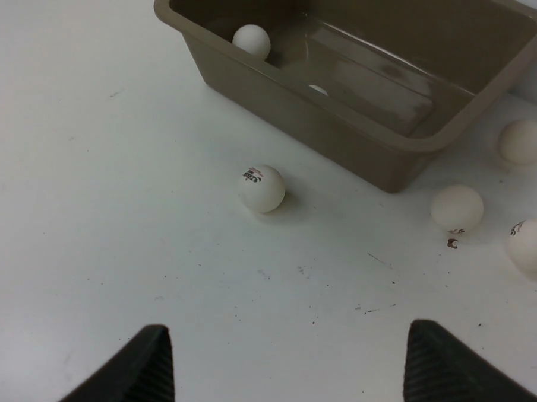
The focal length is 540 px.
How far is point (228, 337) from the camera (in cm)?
39.4
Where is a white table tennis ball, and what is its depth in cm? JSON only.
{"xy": [262, 182], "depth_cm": 43.4}
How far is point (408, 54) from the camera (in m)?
0.58
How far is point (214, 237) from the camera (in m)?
0.45
